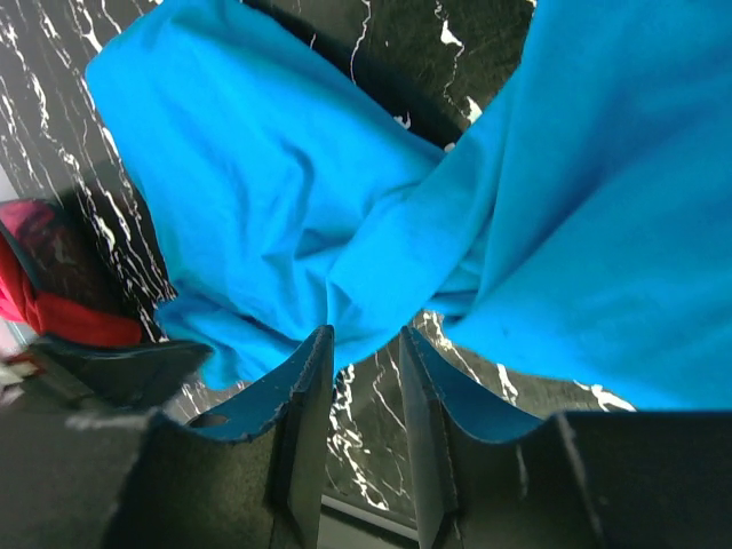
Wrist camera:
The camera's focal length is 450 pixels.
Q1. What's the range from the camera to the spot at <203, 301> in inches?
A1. 14.6 in

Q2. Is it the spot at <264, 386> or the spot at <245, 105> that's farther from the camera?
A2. The spot at <245, 105>

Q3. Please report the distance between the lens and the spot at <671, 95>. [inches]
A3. 5.4 in

